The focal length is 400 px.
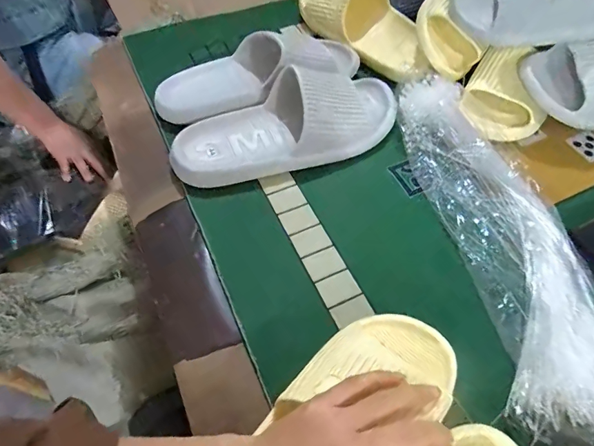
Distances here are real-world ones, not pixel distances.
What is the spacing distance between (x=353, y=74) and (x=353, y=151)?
0.140 m

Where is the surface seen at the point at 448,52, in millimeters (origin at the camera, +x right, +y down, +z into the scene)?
(209, -236, 553)

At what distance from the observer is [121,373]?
580 mm

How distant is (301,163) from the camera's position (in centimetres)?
48.1

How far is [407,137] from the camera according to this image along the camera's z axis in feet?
1.671

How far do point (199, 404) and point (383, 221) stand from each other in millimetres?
261

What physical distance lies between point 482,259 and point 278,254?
212mm

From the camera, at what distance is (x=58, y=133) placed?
0.900m

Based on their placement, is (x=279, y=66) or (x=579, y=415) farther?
(x=279, y=66)

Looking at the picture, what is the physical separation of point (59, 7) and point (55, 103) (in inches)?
10.21

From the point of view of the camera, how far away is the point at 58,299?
20.60 inches

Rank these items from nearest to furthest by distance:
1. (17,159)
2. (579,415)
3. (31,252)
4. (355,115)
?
(579,415)
(355,115)
(31,252)
(17,159)

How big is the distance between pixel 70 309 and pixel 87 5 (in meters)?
0.829

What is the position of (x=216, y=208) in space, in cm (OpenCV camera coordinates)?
(-9.1, -1.7, 45.6)

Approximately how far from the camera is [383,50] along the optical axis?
1.997 feet

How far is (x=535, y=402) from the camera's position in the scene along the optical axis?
32.1 cm

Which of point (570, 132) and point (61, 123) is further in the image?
point (61, 123)

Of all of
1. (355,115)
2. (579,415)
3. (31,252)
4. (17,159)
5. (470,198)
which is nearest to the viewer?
(579,415)

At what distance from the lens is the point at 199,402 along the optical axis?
13.87 inches

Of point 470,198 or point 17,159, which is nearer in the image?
point 470,198

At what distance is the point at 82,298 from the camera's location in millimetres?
519

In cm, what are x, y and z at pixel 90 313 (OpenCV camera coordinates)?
(-26.7, 11.7, 51.8)

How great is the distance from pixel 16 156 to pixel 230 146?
64.2 cm
